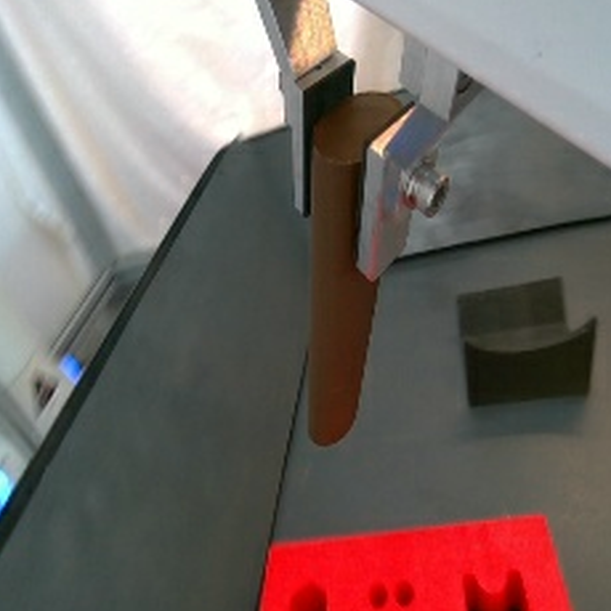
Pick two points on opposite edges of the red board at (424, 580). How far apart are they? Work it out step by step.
Actual size ≈ 22.7 cm
Edges: (266, 580), (561, 580)
Size in the image = 561 - 266 = 295 px
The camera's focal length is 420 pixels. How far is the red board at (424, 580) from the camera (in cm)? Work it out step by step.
Distance = focal length * actual size / size in the image = 420 * 22.7 / 295 = 32.3 cm
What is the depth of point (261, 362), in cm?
52.7
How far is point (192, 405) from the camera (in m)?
0.446
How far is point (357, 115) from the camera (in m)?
0.131
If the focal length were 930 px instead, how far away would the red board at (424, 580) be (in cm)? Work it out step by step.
Distance = focal length * actual size / size in the image = 930 * 22.7 / 295 = 71.6 cm
